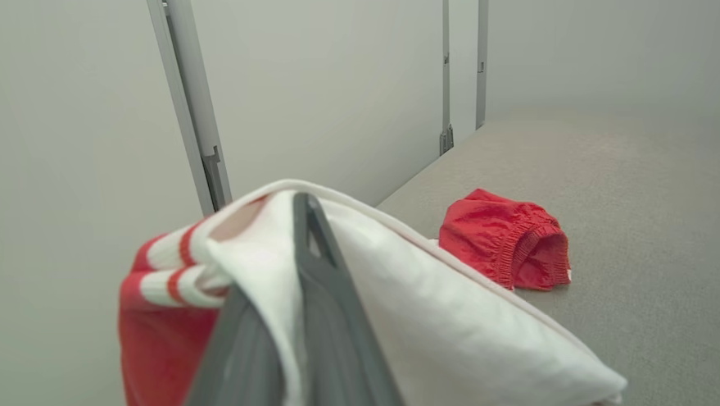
Measure pixel (92, 169) to pixel (250, 113), straight line. (Unit: cm) Round it. Write numbers in words.
thirty-one centimetres
Tell me: pixel (513, 116) or pixel (695, 154), which is nearer the camera?
pixel (695, 154)
Depth estimate for pixel (250, 113), please. (Unit: cm) Round it. Write numbers in words.
seventy-six centimetres
